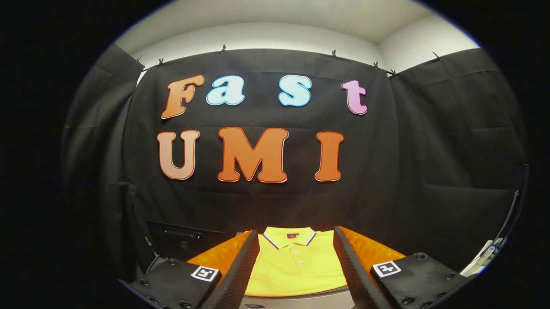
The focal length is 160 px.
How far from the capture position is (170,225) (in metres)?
0.504

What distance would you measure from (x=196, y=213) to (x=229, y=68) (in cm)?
112.4

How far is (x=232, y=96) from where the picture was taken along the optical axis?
0.930 m

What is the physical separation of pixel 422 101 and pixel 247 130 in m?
1.238

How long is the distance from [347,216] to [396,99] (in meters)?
1.113

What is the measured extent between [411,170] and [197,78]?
1.658 metres

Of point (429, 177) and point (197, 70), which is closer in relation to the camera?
point (429, 177)

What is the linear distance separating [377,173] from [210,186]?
106.0cm

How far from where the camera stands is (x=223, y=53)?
0.971m

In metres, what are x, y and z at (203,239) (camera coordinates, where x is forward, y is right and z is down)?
(0.510, -0.296, 0.372)

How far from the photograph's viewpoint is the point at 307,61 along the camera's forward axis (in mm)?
991

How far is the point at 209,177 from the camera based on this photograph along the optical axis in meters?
0.878

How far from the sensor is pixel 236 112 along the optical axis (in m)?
0.914

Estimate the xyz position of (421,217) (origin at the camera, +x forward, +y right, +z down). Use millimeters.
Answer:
(662, 957, 461)

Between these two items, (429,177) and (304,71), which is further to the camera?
(304,71)

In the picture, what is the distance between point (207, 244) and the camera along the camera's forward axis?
0.513 meters

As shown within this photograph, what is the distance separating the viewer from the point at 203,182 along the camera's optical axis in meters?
0.878

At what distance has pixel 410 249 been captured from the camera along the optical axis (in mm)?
643

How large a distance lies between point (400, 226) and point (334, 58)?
1567 mm

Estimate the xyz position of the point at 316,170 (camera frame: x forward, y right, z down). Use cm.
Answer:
(90.7, 24.0, 10.5)
